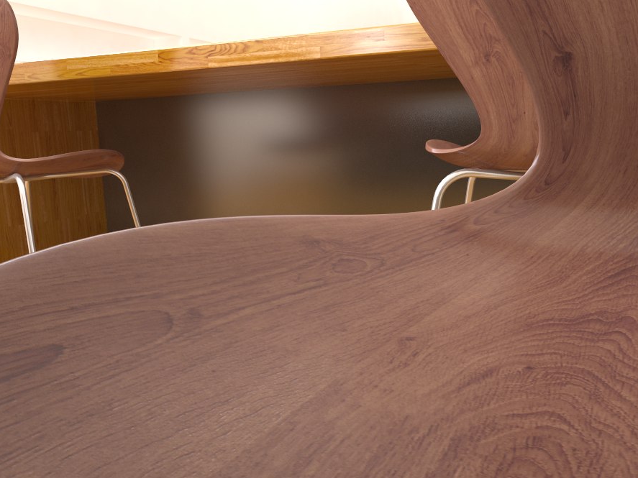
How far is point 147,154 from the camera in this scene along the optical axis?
2.25 meters

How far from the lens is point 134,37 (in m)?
4.03

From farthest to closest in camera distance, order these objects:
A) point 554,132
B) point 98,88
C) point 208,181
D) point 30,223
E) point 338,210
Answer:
point 208,181, point 338,210, point 98,88, point 30,223, point 554,132

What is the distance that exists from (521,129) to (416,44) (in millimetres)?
366

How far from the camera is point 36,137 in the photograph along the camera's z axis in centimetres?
206

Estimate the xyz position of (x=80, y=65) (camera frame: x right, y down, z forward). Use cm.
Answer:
(-52, -38, 140)

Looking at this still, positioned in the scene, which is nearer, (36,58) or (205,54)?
(205,54)

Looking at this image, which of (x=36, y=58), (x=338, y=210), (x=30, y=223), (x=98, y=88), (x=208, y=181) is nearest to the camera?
(x=30, y=223)

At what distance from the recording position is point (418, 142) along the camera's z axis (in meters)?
1.88

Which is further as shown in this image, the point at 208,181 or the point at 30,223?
the point at 208,181

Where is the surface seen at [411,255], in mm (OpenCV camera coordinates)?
(35, 6, 237)

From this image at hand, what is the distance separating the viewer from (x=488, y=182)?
182 cm

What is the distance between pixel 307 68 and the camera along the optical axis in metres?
1.37

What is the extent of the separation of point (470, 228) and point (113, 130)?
2.22 m

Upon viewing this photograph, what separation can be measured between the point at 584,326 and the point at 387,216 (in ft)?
0.31

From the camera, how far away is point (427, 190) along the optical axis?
1.89 metres

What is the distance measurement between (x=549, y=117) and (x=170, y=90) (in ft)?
5.85

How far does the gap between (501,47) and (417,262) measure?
651mm

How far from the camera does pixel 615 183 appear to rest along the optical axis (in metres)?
0.24

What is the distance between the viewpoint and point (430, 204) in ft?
6.22

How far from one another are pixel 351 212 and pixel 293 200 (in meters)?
0.20

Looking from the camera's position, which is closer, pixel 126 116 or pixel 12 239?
pixel 12 239

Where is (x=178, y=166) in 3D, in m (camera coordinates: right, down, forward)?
(-0.48, -0.25, 2.21)
